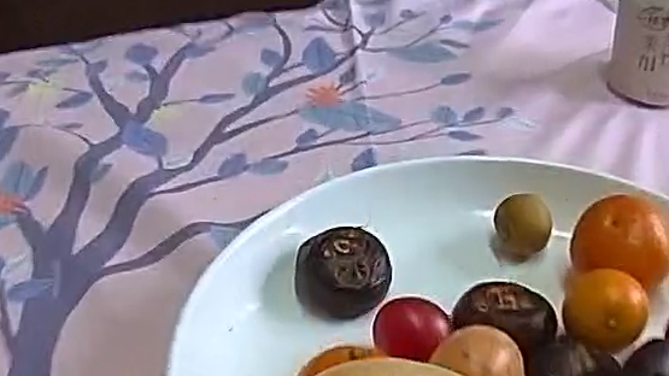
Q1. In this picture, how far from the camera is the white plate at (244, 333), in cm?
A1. About 29.3 centimetres

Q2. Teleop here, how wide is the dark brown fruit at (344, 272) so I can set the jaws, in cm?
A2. About 4.0 centimetres

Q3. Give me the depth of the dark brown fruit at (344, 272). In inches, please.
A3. About 12.0 inches

